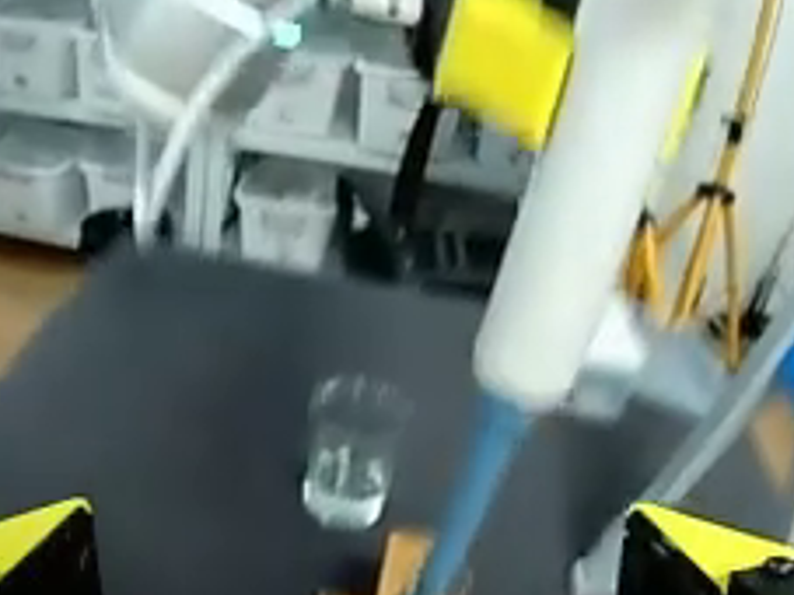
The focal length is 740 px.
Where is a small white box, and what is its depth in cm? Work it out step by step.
Position in the image: (393, 92)
Endpoints: (391, 64), (391, 152)
Size in the image = 152 − 64 = 88 px
Physical size ≈ 22.9 cm
Depth = focal length × physical size / size in the image = 740 × 22.9 / 88 = 192.6 cm
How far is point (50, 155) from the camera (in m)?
2.137
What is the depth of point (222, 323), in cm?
70.2
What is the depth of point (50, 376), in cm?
58.3
